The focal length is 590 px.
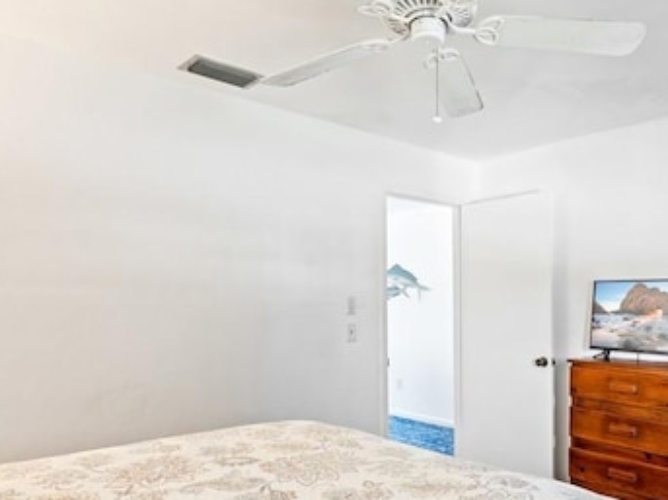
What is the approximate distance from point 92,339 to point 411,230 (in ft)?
13.4

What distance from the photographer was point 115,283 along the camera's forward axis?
271 cm

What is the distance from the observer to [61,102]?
105 inches

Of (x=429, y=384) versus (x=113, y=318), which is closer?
(x=113, y=318)

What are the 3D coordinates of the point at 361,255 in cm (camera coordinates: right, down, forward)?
(18, 4, 351)

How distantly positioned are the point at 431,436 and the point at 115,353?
3.24m

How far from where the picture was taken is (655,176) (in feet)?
10.3

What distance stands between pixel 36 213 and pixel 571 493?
2.26 meters

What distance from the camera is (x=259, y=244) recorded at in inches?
123

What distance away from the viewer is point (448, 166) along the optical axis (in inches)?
159

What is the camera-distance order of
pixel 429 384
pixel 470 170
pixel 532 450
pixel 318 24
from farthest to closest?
pixel 429 384 → pixel 470 170 → pixel 532 450 → pixel 318 24

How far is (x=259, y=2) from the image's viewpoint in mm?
2140

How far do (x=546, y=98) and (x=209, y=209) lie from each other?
175 cm

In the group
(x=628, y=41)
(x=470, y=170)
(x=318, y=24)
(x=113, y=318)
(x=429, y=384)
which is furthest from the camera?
(x=429, y=384)

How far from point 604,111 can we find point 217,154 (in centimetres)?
203

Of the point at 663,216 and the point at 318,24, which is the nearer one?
the point at 318,24

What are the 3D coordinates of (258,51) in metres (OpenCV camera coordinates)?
(-0.29, -0.79, 2.52)

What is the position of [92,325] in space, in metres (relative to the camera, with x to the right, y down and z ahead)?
(-1.00, 0.33, 2.64)

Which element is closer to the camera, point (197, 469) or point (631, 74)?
point (197, 469)

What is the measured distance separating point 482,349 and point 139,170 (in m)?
2.35

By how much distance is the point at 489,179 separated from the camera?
4131 mm

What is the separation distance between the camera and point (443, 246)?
19.4 feet

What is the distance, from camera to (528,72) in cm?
262
